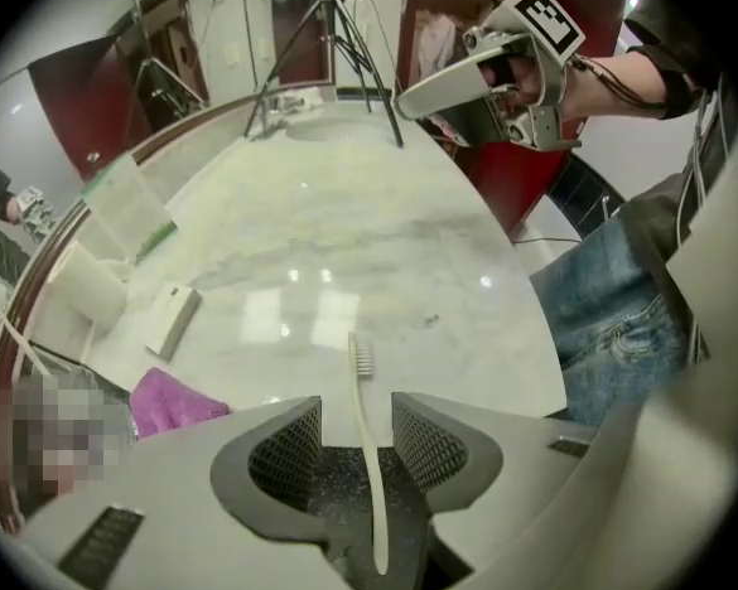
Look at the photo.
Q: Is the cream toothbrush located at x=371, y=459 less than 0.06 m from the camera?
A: No.
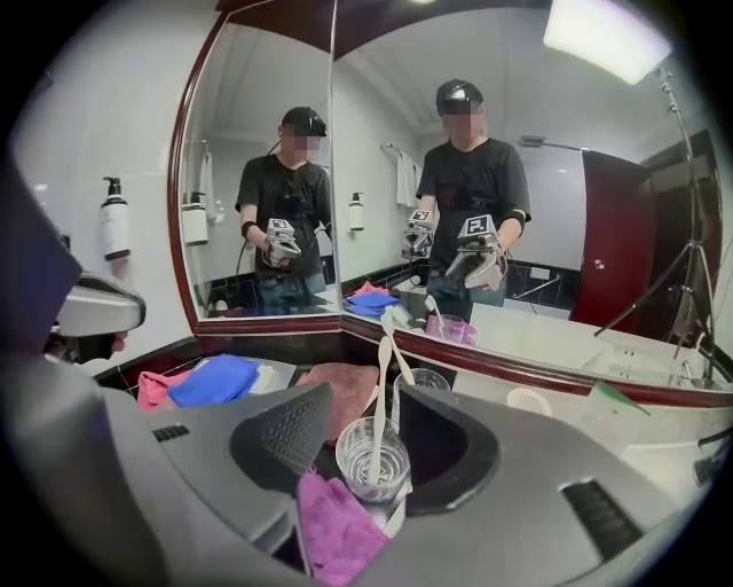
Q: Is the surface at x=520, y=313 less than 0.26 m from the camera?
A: No.
